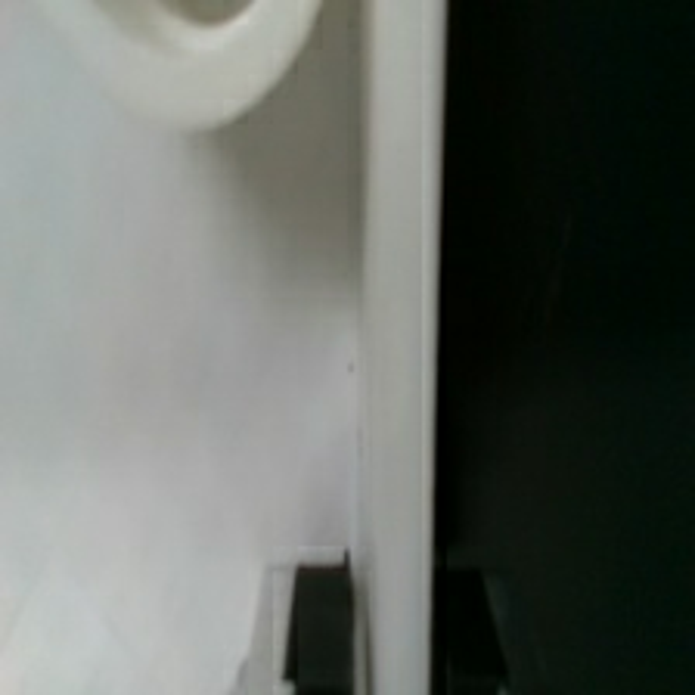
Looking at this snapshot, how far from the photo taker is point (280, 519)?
0.240 feet

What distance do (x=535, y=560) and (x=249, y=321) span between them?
0.201ft

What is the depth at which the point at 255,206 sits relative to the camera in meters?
0.066

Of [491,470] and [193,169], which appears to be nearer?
[193,169]

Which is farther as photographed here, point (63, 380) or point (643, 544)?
point (643, 544)

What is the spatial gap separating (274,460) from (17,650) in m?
0.043

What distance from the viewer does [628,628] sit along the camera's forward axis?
98 millimetres

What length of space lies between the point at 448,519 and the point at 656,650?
5.4 cm

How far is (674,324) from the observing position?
0.287ft

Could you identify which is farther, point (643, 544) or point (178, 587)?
point (643, 544)

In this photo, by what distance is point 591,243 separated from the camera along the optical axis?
0.084 meters

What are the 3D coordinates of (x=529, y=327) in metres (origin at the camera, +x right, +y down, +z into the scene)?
(0.031, -0.001, 0.086)

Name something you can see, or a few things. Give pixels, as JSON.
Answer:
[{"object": "round hollow", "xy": [203, 48]}]

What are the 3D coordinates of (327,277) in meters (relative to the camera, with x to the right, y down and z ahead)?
(-0.003, -0.005, 0.068)

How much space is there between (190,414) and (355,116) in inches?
1.30

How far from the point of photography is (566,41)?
3.07 inches

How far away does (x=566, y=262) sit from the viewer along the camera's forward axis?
0.277 ft

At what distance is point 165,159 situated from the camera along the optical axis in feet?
0.211
